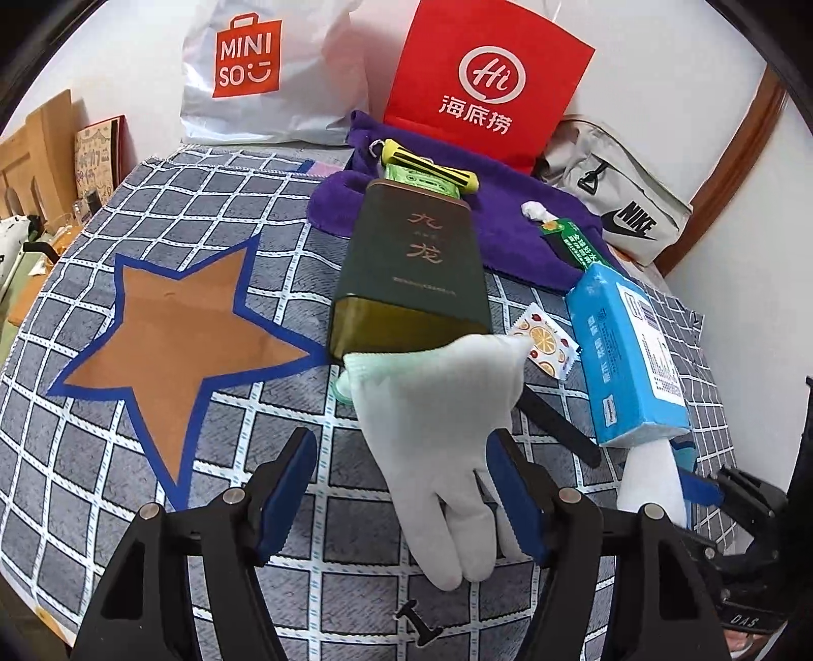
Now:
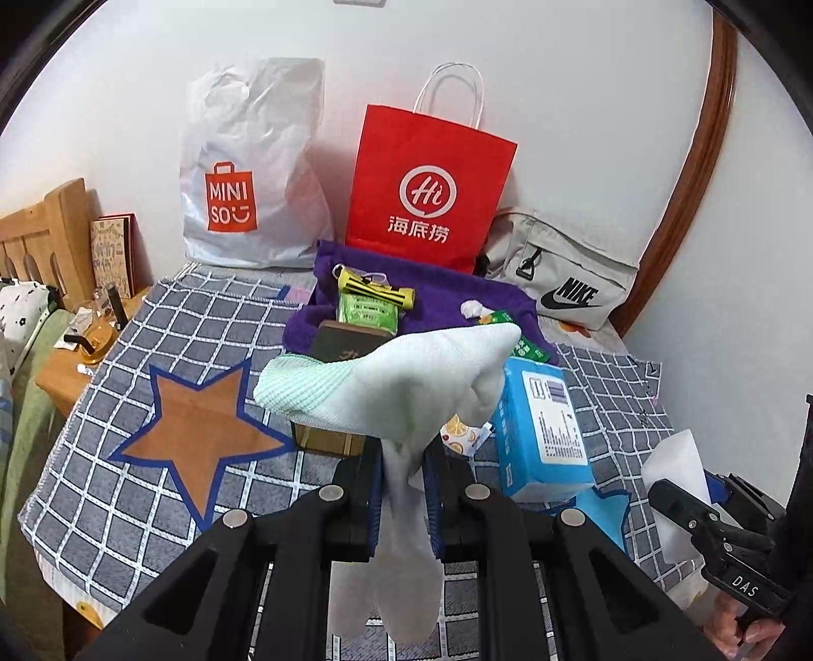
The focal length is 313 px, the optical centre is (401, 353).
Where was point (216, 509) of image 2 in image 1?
[196, 466]
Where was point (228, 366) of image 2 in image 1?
[225, 246]
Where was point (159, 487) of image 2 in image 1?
[111, 432]
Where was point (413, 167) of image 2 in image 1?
[478, 45]
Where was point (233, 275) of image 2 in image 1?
[240, 150]
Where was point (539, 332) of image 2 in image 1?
[607, 250]
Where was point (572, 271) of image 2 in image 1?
[635, 196]
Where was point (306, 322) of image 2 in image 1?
[344, 185]
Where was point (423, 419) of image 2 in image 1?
moved
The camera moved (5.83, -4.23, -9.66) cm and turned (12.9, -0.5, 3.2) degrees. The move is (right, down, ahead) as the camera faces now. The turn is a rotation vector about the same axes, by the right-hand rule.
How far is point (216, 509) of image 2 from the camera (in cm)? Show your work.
In image 1: (196, 466)
Lens distortion: too large to triangulate
Estimated depth ≈ 20.6 cm
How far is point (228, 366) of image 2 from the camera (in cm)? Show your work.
In image 1: (225, 246)
Lens distortion: too large to triangulate
Estimated depth ≈ 31.4 cm
